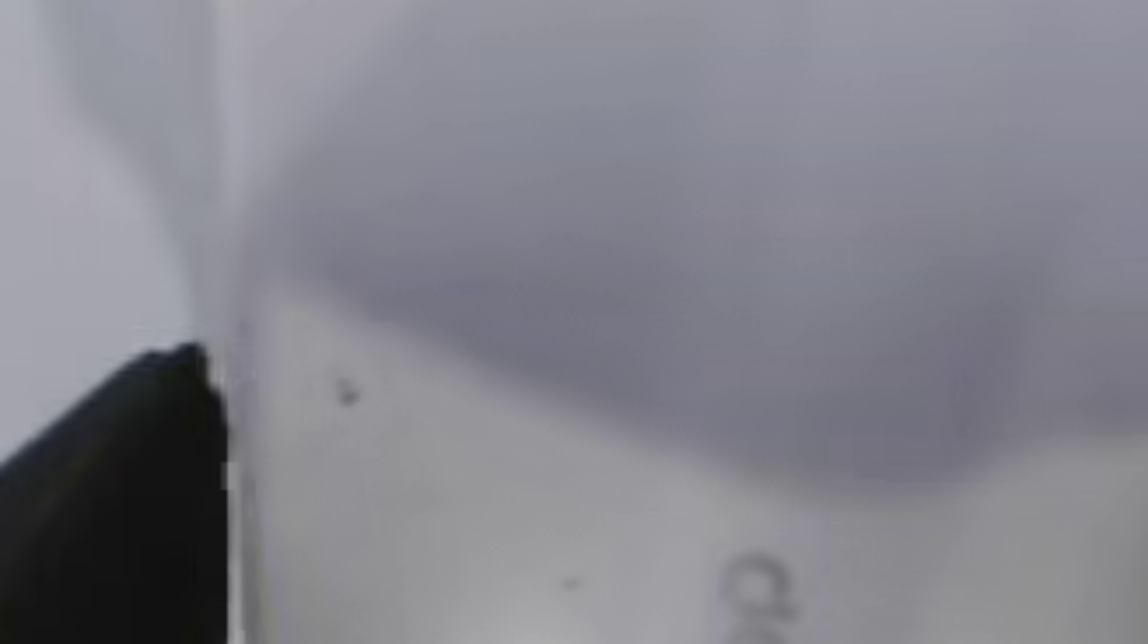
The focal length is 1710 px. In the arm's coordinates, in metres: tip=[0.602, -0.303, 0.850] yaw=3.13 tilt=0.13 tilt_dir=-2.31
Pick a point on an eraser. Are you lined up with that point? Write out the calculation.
Eraser: at (740, 120)
Where the gripper would land: (695, 450)
Gap right in the image ~ 0.002 m
Gap up in the image ~ 0.028 m
Image right, in the arm's axes = (cos(yaw), sin(yaw)) = (cos(3.13), sin(3.13)) = (-1.000, 0.012)
Image up, in the arm's axes = (-sin(yaw), cos(yaw)) = (-0.012, -1.000)
Move = gap right * image right + gap up * image up = 0.002 * (-1.000, 0.012) + 0.028 * (-0.012, -1.000) = (-0.002, -0.028) m
Goal = tip + move = (0.602, -0.303) + (-0.002, -0.028) = (0.600, -0.331) m
Length of the move = sqrt((-0.002)**2 + (-0.028)**2) = 0.028 m
Lined up (within 0.02 m)? 0.028 >= 0.02, so no
